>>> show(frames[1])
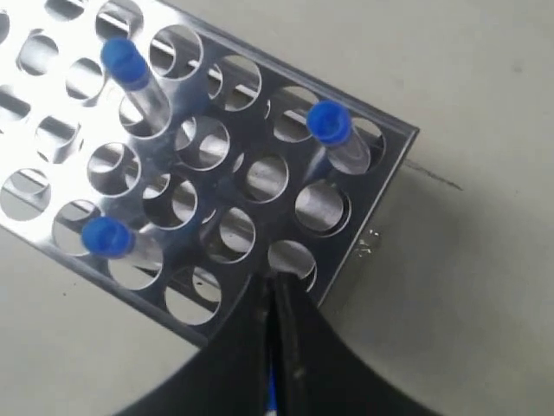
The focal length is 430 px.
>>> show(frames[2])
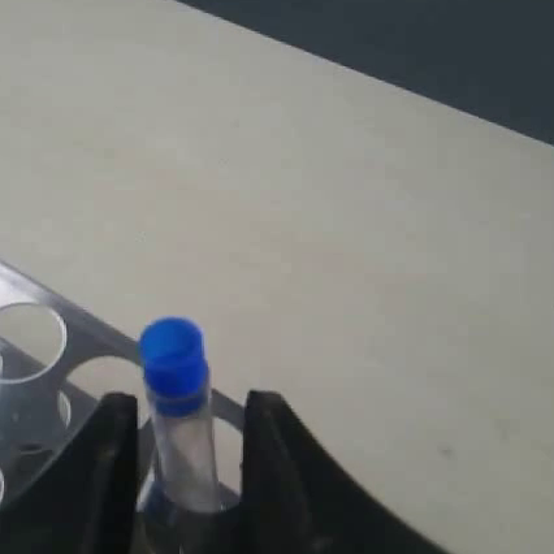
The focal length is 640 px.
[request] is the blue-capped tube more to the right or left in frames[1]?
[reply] Left.
